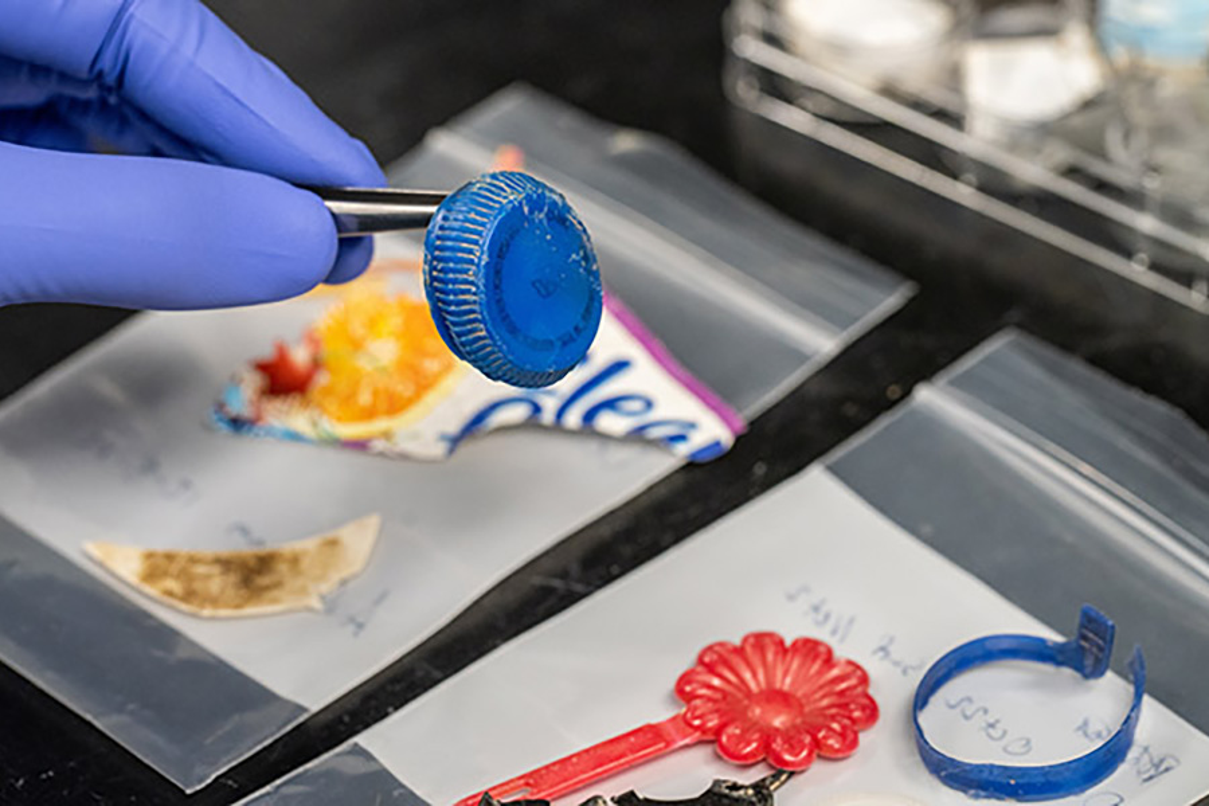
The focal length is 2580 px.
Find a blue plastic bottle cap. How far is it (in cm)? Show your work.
Location: (513, 280)
Edges: (481, 177), (546, 384)
Apparent size = √((546 - 481)² + (384 - 177)²) = 217 px
Real size ≈ 3.0 cm
Distance = focal length × real size / apparent size = 2580 × 3.0 / 217 = 35.7 cm
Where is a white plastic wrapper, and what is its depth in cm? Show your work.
Location: (486, 406)
Edges: (216, 414), (724, 402)
Apparent size = √((724 - 216)² + (414 - 402)²) = 508 px
Real size ≈ 8.6 cm
Distance = focal length × real size / apparent size = 2580 × 8.6 / 508 = 43.7 cm
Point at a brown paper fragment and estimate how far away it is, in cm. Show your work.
Location: (246, 571)
Edges: (93, 558), (367, 560)
Apparent size = √((367 - 93)² + (560 - 558)²) = 274 px
Real size ≈ 4.4 cm
Distance = focal length × real size / apparent size = 2580 × 4.4 / 274 = 41.4 cm
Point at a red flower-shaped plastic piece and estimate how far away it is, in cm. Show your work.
Location: (778, 700)
Edges: (676, 689), (875, 711)
Apparent size = √((875 - 676)² + (711 - 689)²) = 200 px
Real size ≈ 3.0 cm
Distance = focal length × real size / apparent size = 2580 × 3.0 / 200 = 38.7 cm
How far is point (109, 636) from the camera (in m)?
0.407
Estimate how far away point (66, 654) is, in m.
0.403
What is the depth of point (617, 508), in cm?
42.4
